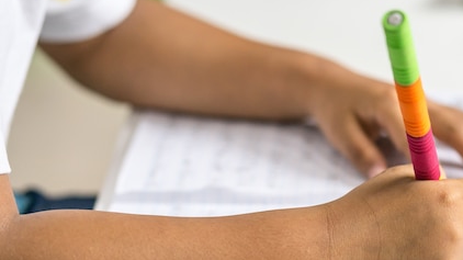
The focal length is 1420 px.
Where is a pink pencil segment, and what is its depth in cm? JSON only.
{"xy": [425, 157], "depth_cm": 74.0}
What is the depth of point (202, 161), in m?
0.863
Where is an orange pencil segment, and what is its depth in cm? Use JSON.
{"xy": [414, 109], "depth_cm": 69.5}
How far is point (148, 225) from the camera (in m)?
0.736
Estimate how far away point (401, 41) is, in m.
0.654
